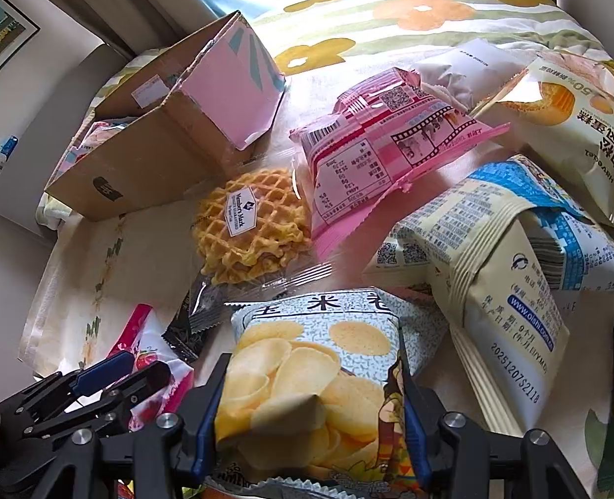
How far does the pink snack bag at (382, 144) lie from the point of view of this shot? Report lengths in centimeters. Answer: 14.5 cm from the camera.
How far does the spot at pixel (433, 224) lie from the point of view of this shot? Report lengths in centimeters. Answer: 11.5 cm from the camera.
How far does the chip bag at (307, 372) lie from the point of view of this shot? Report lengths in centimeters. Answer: 8.5 cm from the camera.
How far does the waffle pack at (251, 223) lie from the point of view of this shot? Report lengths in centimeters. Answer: 19.0 cm from the camera.
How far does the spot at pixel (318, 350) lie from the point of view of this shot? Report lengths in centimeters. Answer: 9.4 cm from the camera.
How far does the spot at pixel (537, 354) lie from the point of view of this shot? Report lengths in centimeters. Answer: 7.9 cm from the camera.
